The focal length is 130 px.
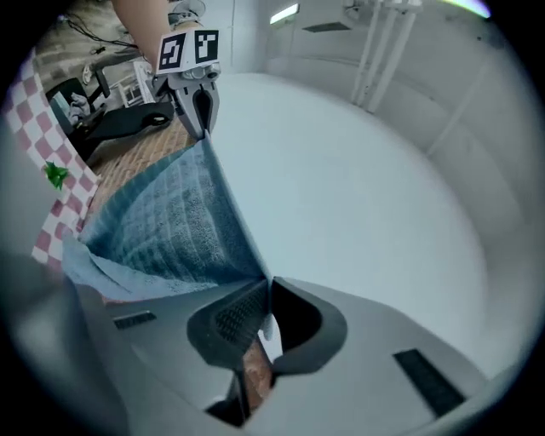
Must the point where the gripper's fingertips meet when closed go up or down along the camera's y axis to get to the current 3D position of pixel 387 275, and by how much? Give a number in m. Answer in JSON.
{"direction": "down", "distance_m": 0.037}

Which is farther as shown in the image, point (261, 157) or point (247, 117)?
point (247, 117)

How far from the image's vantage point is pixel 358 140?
1.223 feet

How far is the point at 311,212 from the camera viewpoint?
188 millimetres

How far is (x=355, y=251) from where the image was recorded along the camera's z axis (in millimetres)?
163

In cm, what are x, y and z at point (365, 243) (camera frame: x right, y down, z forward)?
(14.1, 4.4, 17.0)

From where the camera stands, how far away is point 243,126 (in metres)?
0.33

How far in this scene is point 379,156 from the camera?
338 millimetres

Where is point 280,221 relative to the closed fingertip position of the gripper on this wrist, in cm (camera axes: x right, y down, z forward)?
(1.7, -4.4, 7.0)

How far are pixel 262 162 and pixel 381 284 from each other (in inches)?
11.35

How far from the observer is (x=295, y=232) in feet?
0.56

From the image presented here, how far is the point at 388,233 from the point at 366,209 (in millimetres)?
60

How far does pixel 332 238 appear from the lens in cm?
17.0

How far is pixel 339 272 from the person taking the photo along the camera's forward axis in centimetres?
15.2

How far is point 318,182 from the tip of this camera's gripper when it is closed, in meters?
0.19

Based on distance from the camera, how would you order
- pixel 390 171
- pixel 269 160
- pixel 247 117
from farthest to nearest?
pixel 247 117 > pixel 390 171 > pixel 269 160

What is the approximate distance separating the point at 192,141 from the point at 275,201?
0.61 metres

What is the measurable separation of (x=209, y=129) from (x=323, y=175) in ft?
0.78

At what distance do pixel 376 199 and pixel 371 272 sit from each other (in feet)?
0.51

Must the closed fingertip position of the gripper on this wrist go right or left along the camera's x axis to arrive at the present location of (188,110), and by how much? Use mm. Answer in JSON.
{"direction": "left", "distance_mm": 132}

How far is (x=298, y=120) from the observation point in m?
0.39

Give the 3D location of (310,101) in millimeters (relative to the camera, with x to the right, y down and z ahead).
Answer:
(218, -669, 595)

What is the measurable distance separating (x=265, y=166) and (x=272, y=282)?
20.0cm

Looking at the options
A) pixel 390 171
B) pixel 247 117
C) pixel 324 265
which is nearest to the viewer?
pixel 324 265

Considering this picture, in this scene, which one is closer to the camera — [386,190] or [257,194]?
[257,194]

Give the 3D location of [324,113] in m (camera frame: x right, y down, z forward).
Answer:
(0.244, -0.482, 0.492)

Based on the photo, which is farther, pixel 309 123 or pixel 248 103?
pixel 248 103
